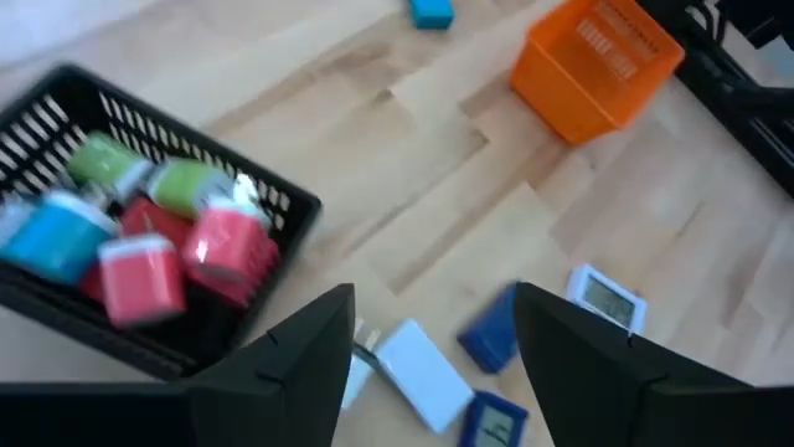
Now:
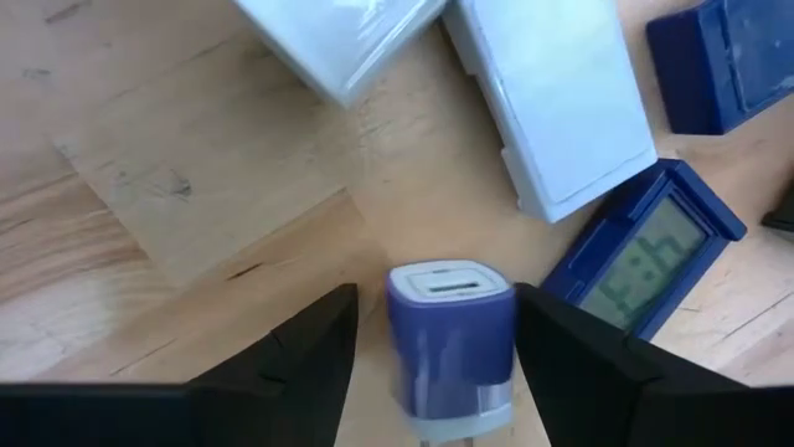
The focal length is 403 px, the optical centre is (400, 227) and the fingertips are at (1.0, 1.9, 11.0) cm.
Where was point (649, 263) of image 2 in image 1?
[496, 442]
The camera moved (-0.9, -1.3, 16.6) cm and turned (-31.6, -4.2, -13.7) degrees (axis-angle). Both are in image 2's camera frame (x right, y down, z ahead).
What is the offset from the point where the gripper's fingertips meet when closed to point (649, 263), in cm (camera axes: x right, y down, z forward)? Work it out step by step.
In image 1: (496, 442)
Lens distortion: small
Corrected for the turn = (496, 442) rotated by (31.6, 4.2, 13.7) degrees = (491, 223)
Parallax in x = 491 - 649 = -158 px
Pixels from centre = 491 - 400 = 91 px
Depth = (focal length * move right - pixels from centre * move ahead) / parallax = (403 * (-0.9) - 91 * 16.6) / (-158) = (-362.7 - 1510.6) / (-158) = -1873.3 / (-158) = 11.9 cm
Right of the camera = (x - centre x) * depth / focal length = (649 - 400) * 11.9 / 403 = 7.4 cm
Down from the camera = (y - centre y) * depth / focal length = (263 - 227) * 11.9 / 403 = 1.1 cm
From the fingertips = (right, down, depth) - fingertips = (7.4, 1.1, 11.9) - (1.0, 1.9, 11.0) = (6.4, -0.8, 0.9) cm
Between the fingers? no
